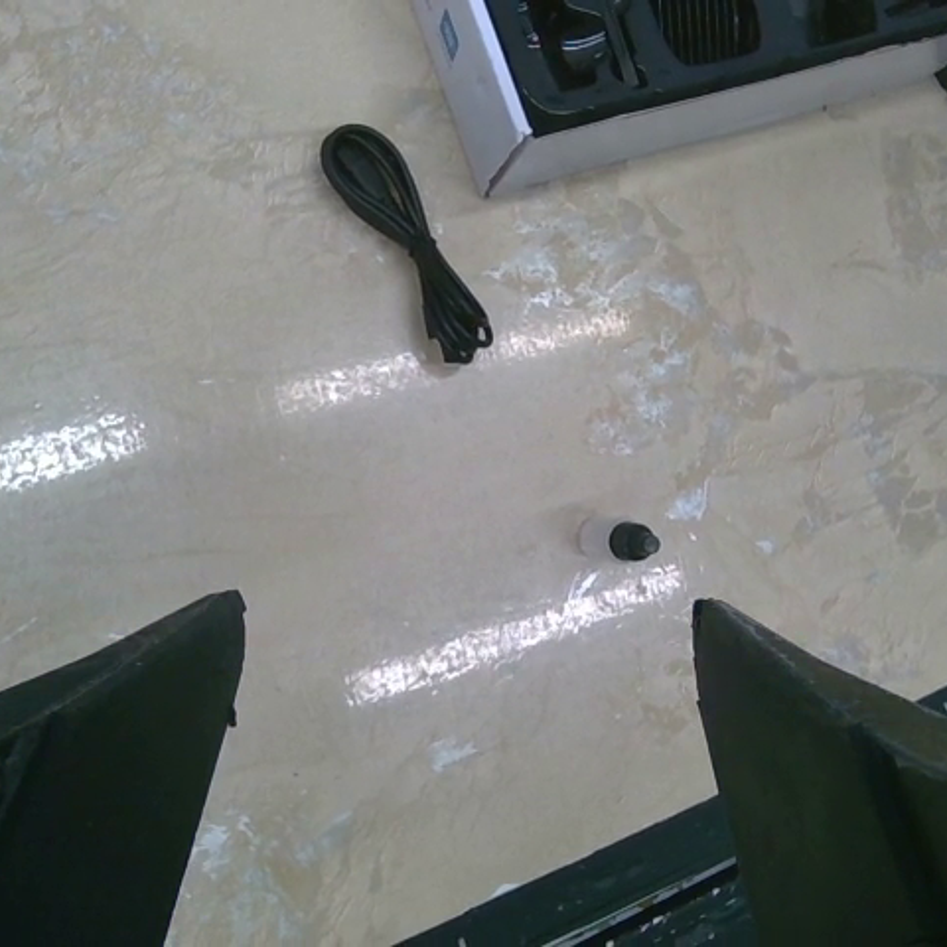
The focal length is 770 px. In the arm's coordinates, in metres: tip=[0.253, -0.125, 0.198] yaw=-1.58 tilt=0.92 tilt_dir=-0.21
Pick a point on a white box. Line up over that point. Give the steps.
White box: at (509, 158)
Spot straight below the gripper: (366, 559)
Gap right in the picture ≈ 0.049 m
Gap up in the picture ≈ 0.160 m
Picture right, in the arm's axes = (cos(yaw), sin(yaw)) = (cos(-1.58), sin(-1.58)) = (-0.009, -1.000)
Picture up, in the arm's axes = (-sin(yaw), cos(yaw)) = (1.000, -0.009)
Move = gap right × picture right + gap up × picture up = 0.049 × (-0.009, -1.000) + 0.160 × (1.000, -0.009) = (0.160, -0.050) m
New position = tip + move = (0.253, -0.125) + (0.160, -0.050) = (0.413, -0.175) m
Length of the move = √(0.160² + (-0.050)²) = 0.168 m
Lined up already (within 0.02 m)? 0.168 ≥ 0.02, so no
